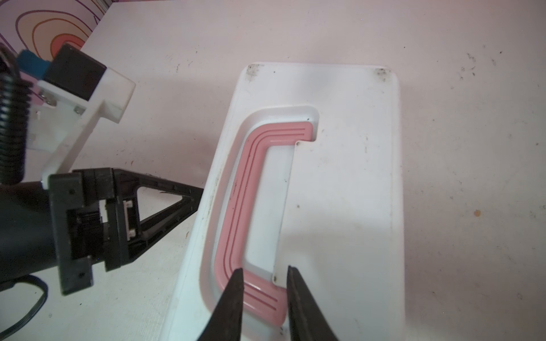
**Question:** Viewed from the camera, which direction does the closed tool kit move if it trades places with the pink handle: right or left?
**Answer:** Left

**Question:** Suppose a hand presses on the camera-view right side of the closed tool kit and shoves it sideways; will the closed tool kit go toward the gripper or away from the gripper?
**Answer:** Toward the gripper

